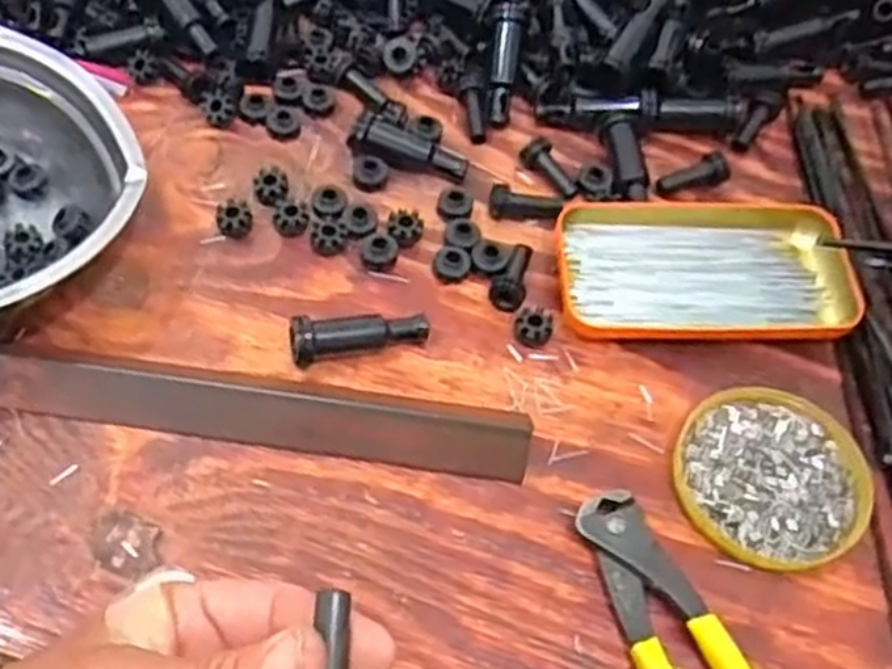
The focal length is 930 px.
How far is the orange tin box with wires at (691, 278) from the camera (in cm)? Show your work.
Edges: (557, 271), (856, 271)
True size ≈ 15.1 cm
Size in the image = 856 − 557 = 299 px
Distance from the camera = focal length × true size / size in the image = 930 × 15.1 / 299 = 47.0 cm
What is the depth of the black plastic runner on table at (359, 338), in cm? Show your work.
Edges: (289, 340), (429, 337)
True size ≈ 6.7 cm
Size in the image = √((429 − 289)² + (340 − 337)²) = 140 px
Distance from the camera = focal length × true size / size in the image = 930 × 6.7 / 140 = 44.5 cm
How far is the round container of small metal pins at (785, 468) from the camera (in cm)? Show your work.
Edges: (671, 476), (872, 476)
True size ≈ 8.9 cm
Size in the image = 872 − 671 = 201 px
Distance from the camera = focal length × true size / size in the image = 930 × 8.9 / 201 = 41.2 cm
